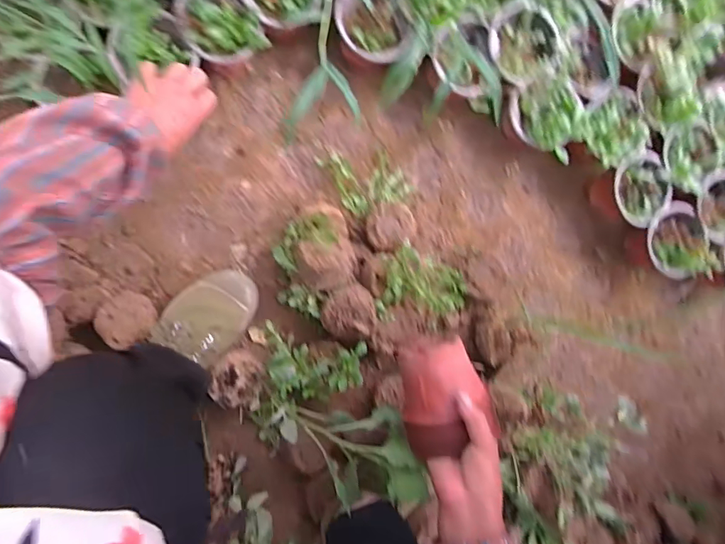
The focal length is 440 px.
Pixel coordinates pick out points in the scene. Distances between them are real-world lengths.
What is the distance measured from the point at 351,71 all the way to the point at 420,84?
0.329 ft

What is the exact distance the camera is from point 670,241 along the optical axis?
648 mm

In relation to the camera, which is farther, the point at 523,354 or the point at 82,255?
the point at 523,354

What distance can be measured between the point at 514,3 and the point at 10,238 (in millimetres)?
608

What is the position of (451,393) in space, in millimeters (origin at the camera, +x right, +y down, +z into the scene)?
(92, 124, 455)

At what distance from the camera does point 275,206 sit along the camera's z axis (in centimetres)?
63.2

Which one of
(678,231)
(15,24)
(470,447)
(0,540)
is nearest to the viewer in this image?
(0,540)

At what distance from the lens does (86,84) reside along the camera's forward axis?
1.703 ft

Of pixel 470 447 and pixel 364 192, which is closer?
pixel 470 447

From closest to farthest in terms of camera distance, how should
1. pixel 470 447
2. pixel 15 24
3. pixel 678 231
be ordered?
pixel 470 447 < pixel 15 24 < pixel 678 231

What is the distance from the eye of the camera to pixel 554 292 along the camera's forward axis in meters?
0.685

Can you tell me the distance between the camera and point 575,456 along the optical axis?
583mm

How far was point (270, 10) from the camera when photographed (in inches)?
21.77

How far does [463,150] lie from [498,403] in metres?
0.361

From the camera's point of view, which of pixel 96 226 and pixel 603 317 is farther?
pixel 603 317

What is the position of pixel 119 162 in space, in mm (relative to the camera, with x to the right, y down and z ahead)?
(-221, -100, 403)

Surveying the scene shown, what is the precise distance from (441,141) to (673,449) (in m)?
0.607

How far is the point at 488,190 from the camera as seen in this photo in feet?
2.208

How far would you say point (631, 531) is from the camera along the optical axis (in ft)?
2.000

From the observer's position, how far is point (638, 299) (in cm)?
69.1

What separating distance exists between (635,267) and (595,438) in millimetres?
263

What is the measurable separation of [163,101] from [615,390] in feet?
2.386

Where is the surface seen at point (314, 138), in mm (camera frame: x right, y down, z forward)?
(-68, -191, 631)
